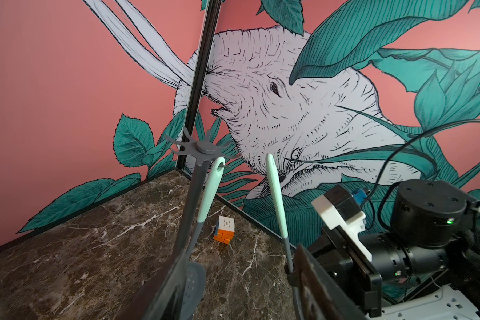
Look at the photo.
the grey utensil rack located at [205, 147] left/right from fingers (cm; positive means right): -4.4
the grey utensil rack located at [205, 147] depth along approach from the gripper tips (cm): 15.2
